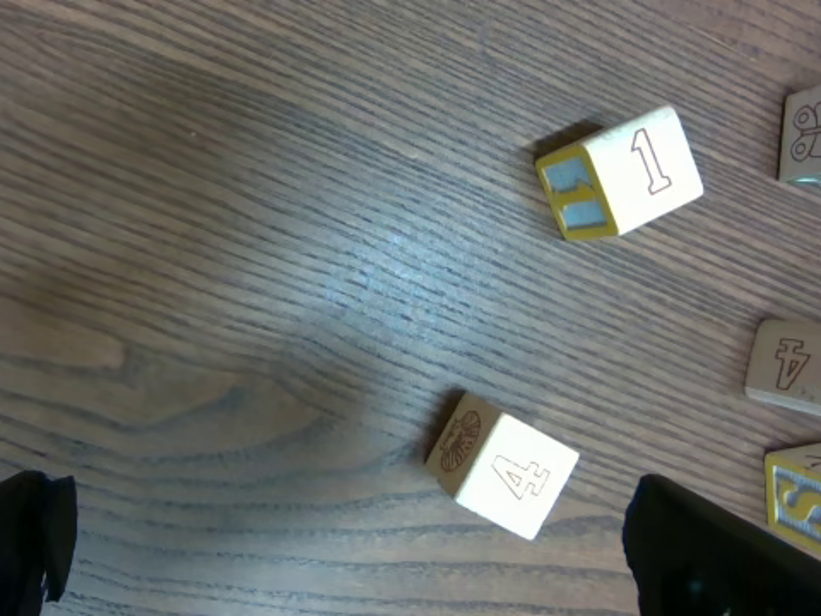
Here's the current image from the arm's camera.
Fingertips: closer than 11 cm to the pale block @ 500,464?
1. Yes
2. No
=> 1
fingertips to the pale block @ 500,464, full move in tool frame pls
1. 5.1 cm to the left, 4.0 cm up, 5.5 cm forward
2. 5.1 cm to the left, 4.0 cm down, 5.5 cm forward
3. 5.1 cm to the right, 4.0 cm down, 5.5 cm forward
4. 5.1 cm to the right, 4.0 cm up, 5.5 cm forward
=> 3
